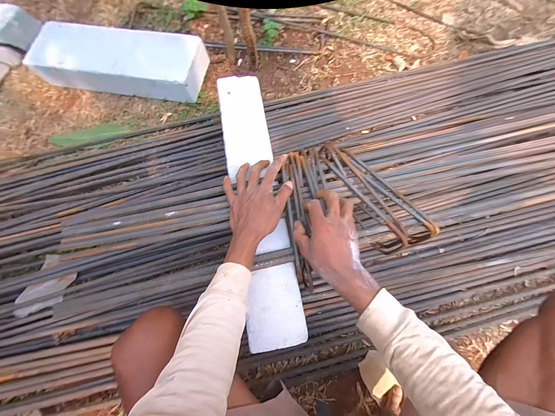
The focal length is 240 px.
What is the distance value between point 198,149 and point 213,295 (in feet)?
1.922

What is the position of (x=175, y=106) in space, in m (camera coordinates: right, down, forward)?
(-0.372, -0.373, 0.859)

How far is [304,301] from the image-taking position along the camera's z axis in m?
0.576

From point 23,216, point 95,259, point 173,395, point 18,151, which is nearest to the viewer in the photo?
point 173,395

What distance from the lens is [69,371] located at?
593mm

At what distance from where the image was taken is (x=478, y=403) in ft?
0.798

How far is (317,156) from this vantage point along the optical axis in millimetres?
461

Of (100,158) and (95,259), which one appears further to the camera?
(100,158)

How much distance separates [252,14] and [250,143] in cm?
77.3

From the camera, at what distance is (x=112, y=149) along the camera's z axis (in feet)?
2.675

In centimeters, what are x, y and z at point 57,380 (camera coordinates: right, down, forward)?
(-55.9, 44.0, 59.7)

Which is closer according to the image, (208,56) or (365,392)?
(365,392)

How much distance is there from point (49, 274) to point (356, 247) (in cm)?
83.1

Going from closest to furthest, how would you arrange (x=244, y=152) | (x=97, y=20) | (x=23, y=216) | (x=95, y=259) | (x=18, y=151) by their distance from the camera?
(x=244, y=152) < (x=95, y=259) < (x=23, y=216) < (x=18, y=151) < (x=97, y=20)

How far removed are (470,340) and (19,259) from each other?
1284 millimetres

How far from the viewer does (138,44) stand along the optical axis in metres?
0.843

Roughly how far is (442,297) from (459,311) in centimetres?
5.8

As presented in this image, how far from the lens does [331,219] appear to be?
1.199 ft

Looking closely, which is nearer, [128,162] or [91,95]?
[128,162]

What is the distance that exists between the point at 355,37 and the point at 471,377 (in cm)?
110.8

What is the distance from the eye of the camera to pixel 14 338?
0.623 meters

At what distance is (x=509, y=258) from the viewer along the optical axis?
639 millimetres

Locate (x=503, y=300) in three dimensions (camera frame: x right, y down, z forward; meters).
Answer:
(0.606, 0.247, 0.629)
